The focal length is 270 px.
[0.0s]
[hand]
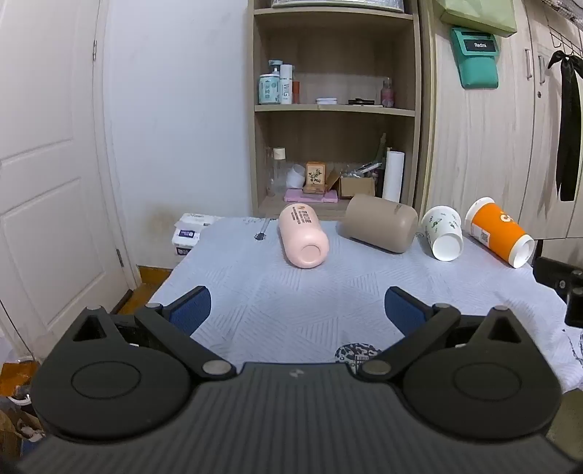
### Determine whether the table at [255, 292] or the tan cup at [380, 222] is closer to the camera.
The table.

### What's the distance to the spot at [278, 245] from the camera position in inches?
17.0 inches.

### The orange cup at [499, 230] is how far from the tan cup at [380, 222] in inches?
8.8 inches.

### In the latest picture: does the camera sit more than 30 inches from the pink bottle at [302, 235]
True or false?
False.

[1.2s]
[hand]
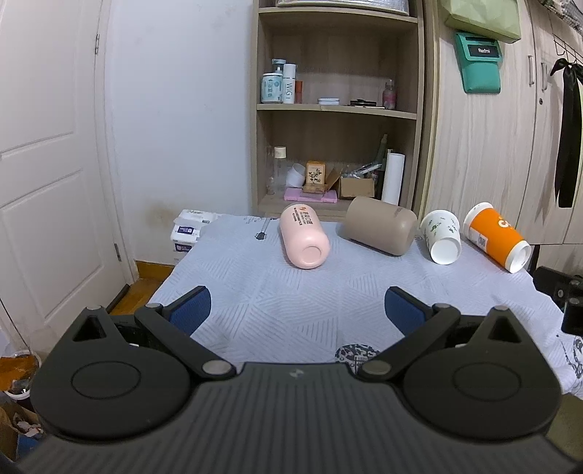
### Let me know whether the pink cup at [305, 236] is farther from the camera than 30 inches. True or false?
False.

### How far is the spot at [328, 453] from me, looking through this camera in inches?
1.4 inches.

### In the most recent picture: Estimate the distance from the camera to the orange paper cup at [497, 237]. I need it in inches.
14.8 inches.

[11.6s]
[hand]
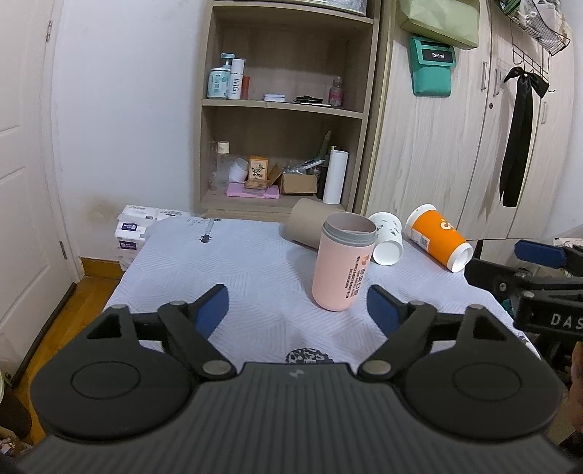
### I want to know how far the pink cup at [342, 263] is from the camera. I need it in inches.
11.3 inches.

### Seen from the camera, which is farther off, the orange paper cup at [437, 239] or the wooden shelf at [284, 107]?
The wooden shelf.

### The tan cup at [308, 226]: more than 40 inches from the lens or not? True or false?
False.

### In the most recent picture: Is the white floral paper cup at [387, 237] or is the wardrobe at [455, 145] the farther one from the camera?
The wardrobe.

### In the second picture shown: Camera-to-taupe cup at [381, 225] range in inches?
15.7 inches.

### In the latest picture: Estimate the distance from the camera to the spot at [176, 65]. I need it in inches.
34.6 inches.

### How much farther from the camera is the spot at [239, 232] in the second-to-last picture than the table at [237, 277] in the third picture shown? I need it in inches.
4.1 inches.

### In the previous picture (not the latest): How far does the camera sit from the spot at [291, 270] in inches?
14.6 inches.

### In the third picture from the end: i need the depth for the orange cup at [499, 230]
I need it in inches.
14.6 inches.

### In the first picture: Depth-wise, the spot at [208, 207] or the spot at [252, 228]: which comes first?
The spot at [252, 228].

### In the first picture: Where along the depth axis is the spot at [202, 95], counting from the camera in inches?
40.2 inches.

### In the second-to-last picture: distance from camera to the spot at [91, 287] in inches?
40.6 inches.

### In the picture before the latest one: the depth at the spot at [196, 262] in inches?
14.9 inches.

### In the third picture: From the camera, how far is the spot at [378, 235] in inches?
17.1 inches.

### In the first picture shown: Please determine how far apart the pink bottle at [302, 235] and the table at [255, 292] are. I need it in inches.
3.7 inches.

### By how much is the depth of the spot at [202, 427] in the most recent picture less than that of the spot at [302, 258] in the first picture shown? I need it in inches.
12.5 inches.

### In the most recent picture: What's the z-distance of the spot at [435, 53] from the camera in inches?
21.7 inches.

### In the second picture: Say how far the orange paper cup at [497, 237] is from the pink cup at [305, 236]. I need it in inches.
13.4 inches.

